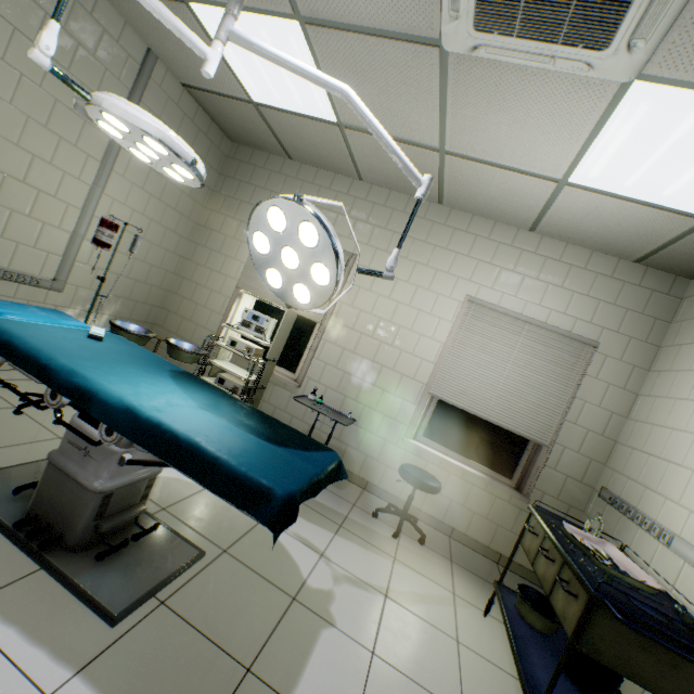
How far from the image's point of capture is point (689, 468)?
2385 millimetres

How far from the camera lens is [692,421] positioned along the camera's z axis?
8.33 feet

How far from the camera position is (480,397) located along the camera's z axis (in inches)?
144

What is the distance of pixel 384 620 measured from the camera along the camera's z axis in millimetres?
2115

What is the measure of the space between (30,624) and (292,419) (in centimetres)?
293

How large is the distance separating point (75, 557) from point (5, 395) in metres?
1.90

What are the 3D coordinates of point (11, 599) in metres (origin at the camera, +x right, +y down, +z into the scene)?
(-1.34, 1.01, 1.39)

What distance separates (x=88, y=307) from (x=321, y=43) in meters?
3.49

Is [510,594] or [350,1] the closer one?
[350,1]

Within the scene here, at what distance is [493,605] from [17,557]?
312cm

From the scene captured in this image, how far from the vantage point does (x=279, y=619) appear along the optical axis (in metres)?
1.81

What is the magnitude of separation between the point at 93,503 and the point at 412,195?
13.0 ft

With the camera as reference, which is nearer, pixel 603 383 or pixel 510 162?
pixel 510 162

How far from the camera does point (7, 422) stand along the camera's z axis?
242 cm

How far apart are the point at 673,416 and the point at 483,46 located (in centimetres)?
298

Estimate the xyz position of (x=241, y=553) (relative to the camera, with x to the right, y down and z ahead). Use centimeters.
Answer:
(-66, 128, 215)

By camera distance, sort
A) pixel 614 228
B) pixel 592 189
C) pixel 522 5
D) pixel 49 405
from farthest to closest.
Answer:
pixel 614 228, pixel 592 189, pixel 522 5, pixel 49 405

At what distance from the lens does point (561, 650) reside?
2107 mm

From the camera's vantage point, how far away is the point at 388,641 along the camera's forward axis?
6.48ft

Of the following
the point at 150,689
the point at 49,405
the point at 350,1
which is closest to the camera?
the point at 150,689

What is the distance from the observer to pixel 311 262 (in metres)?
1.80

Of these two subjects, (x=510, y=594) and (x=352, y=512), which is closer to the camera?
(x=510, y=594)

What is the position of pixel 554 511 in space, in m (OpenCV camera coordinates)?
(2.06, 1.63, 3.44)
